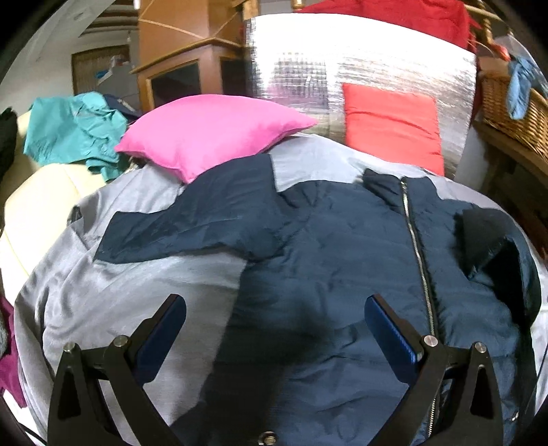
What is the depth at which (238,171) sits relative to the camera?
0.296 m

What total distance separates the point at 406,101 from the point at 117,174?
1019 mm

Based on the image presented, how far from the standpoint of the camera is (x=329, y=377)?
14.9 cm

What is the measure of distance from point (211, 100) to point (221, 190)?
1.027 ft

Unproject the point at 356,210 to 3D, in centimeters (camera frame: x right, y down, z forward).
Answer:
(14.2, -4.3, 34.1)

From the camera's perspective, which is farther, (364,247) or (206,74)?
(206,74)

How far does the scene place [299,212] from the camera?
33.7 cm

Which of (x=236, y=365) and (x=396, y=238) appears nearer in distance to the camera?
(x=236, y=365)

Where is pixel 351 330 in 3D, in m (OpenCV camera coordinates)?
(0.080, 0.097, 0.189)

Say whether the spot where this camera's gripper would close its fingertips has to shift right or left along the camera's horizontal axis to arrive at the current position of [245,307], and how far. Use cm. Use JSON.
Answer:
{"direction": "left", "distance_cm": 3.1}

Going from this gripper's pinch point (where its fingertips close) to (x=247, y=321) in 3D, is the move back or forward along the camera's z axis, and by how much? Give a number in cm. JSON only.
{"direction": "forward", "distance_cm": 7.2}

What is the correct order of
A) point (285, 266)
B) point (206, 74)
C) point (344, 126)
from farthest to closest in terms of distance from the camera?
point (344, 126)
point (206, 74)
point (285, 266)

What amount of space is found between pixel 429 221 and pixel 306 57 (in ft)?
2.531

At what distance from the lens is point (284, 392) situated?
0.140 meters

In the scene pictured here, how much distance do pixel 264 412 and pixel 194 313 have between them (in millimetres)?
142

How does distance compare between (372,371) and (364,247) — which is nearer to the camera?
(372,371)

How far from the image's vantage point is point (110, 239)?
0.318m

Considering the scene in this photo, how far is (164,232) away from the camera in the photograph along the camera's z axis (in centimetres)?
27.7

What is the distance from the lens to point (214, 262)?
0.288m

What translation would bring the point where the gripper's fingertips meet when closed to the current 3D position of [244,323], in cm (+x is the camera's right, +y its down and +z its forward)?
(-3.0, 5.5, 7.1)

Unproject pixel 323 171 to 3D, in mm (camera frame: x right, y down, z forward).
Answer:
(112, -144, 452)

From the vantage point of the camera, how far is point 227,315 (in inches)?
8.84

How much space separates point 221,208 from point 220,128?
7.91 inches

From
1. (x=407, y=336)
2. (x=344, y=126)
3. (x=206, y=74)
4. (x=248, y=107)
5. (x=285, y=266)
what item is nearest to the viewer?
(x=407, y=336)

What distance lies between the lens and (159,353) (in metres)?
0.071

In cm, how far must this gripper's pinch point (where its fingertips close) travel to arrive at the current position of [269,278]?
11.7

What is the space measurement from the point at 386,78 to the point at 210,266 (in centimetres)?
90.4
